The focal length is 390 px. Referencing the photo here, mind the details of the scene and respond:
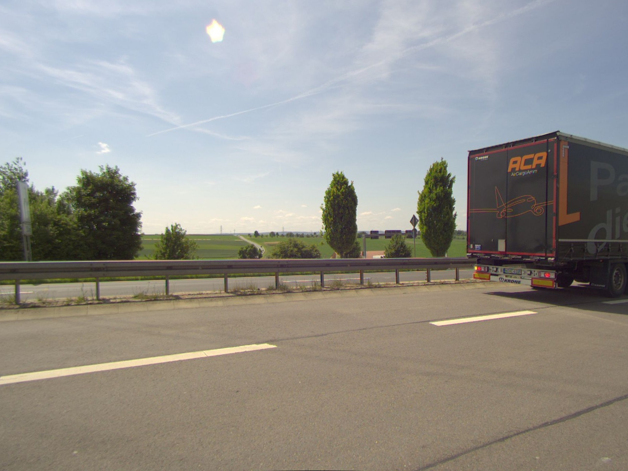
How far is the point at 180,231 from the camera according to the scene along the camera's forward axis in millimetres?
40557

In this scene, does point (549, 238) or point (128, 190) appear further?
point (128, 190)

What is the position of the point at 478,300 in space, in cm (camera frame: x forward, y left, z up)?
(914, -392, -148)

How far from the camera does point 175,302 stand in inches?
310

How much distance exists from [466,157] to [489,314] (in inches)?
199

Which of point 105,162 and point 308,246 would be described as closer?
point 105,162

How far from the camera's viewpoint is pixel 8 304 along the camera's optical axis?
6.87 metres

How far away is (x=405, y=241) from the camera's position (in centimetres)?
5510

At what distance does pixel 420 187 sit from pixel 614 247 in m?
25.7

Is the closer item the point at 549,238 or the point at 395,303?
the point at 395,303

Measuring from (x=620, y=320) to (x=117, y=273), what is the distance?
9.84m

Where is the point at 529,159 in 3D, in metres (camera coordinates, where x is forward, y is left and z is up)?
(9.53, -5.35, 1.81)

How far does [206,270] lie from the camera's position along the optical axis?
28.5 ft

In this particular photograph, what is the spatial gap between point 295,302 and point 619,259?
987cm

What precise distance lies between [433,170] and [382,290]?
1079 inches

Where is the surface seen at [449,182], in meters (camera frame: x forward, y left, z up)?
(35.01, -12.31, 4.61)

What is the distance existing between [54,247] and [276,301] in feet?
97.9

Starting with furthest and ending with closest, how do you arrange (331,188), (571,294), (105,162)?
(105,162) → (331,188) → (571,294)

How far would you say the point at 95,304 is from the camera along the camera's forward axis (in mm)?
7230

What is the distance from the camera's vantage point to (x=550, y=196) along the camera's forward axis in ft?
30.0

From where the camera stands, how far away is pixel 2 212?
103 ft

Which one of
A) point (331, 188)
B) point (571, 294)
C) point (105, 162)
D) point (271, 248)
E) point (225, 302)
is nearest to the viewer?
point (225, 302)

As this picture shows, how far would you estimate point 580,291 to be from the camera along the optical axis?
36.0 ft
